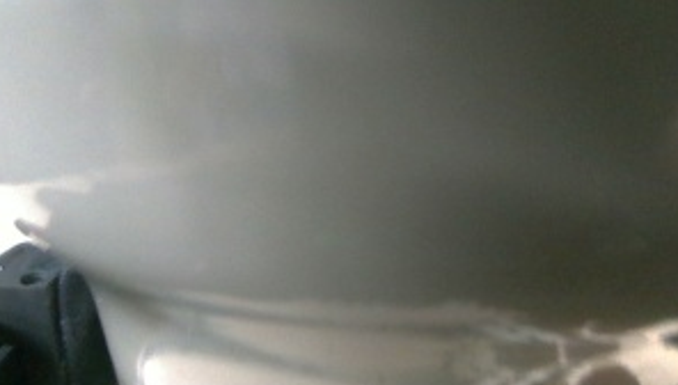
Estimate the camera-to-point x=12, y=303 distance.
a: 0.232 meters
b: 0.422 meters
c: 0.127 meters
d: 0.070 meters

d

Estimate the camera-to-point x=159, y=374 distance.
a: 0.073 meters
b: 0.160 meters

a

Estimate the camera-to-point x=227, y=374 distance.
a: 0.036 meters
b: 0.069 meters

b

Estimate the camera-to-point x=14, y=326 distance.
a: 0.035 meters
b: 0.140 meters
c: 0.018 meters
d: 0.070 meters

d

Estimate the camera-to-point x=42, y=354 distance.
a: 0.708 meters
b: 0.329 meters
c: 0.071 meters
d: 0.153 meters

c

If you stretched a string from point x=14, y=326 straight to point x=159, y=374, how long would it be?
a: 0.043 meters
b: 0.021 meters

b

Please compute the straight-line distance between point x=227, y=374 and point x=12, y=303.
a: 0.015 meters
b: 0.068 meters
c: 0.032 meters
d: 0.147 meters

c

